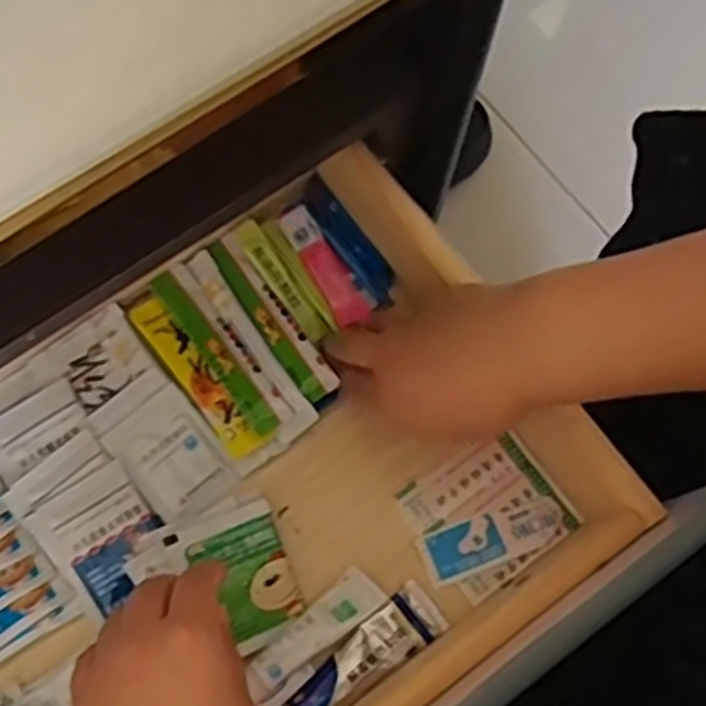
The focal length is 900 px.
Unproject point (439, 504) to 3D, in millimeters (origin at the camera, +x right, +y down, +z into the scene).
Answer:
(48, 85, 502)

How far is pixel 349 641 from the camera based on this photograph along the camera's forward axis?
1.535 feet

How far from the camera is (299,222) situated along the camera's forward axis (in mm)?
536

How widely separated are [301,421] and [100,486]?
0.11 meters

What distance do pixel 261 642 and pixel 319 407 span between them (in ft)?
0.43

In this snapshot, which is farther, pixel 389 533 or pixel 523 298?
pixel 389 533

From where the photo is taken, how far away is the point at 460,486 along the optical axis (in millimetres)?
507

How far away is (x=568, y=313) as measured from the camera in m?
0.36

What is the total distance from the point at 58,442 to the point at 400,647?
0.710 feet

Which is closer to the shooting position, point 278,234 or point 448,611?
point 448,611

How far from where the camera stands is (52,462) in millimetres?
480

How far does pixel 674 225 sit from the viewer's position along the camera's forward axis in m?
0.51

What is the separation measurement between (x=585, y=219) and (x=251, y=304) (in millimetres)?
545

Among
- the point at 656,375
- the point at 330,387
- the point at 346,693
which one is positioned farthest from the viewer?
the point at 330,387

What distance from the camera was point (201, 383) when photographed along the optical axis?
49.8cm

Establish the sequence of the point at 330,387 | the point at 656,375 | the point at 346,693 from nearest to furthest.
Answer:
the point at 656,375
the point at 346,693
the point at 330,387

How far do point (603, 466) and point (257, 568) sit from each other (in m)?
0.19

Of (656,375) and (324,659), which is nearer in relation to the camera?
(656,375)

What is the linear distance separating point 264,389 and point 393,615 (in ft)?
0.47

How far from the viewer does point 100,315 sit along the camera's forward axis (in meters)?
0.51

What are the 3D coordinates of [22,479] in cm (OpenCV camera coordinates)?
(-18.0, 6.8, 47.9)

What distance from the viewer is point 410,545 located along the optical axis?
0.49 meters

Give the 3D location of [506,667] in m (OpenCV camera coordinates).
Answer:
(0.075, 0.154, 0.435)
